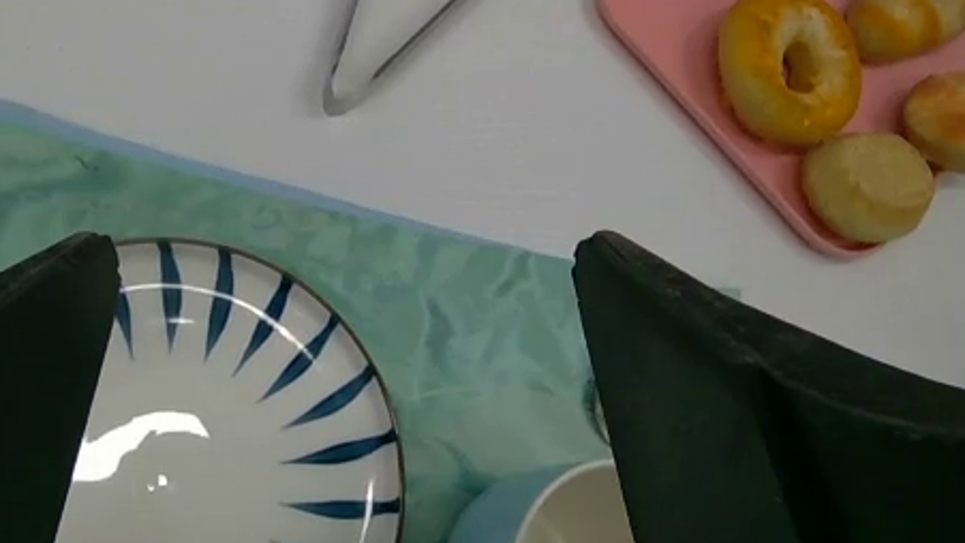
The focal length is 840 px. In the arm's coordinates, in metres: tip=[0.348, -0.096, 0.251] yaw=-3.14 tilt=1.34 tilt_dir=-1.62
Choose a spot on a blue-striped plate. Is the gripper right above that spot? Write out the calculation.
Blue-striped plate: pixel (232, 522)
Where the gripper would land: (248, 424)
Offset right in the image ≈ -0.004 m
Offset up in the image ≈ -0.039 m
Image right, in the arm's axes = (cos(yaw), sin(yaw)) = (cos(-3.14), sin(-3.14)) = (-1.000, -0.002)
Image up, in the arm's axes = (-sin(yaw), cos(yaw)) = (0.002, -1.000)
Move = offset right × image right + offset up × image up = -0.004 × (-1.000, -0.002) + (-0.039) × (0.002, -1.000) = (0.004, 0.039) m
New position = tip + move = (0.348, -0.096) + (0.004, 0.039) = (0.352, -0.057) m
Distance to move = √(0.004² + 0.039²) = 0.039 m
Lined up (within 0.02 m)? 0.039 ≥ 0.02, so no
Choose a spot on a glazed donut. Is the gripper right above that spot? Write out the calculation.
Glazed donut: pixel (788, 56)
Where the gripper would land: (248, 424)
Offset right in the image ≈ 0.291 m
Offset up in the image ≈ 0.205 m
Image right, in the arm's axes = (cos(yaw), sin(yaw)) = (cos(-3.14), sin(-3.14)) = (-1.000, -0.002)
Image up, in the arm's axes = (-sin(yaw), cos(yaw)) = (0.002, -1.000)
Move = offset right × image right + offset up × image up = 0.291 × (-1.000, -0.002) + 0.205 × (0.002, -1.000) = (-0.291, -0.206) m
New position = tip + move = (0.348, -0.096) + (-0.291, -0.206) = (0.057, -0.302) m
Distance to move = √((-0.291)² + (-0.206)²) = 0.357 m
Lined up (within 0.02 m)? 0.357 ≥ 0.02, so no
